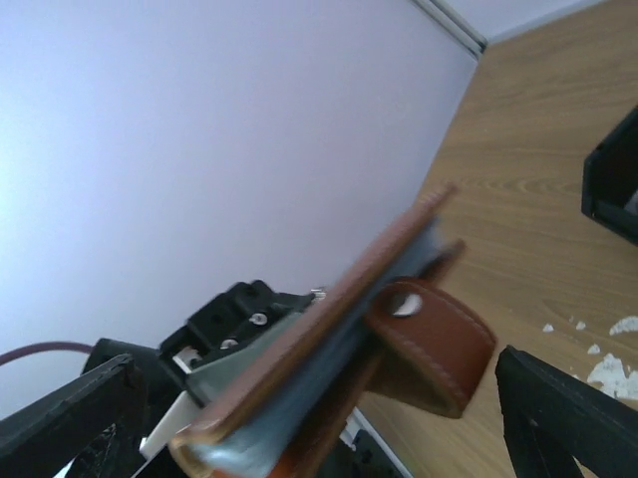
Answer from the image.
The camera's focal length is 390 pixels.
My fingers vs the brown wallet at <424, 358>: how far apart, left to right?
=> 2.3 centimeters to the right to line up with the brown wallet at <424, 358>.
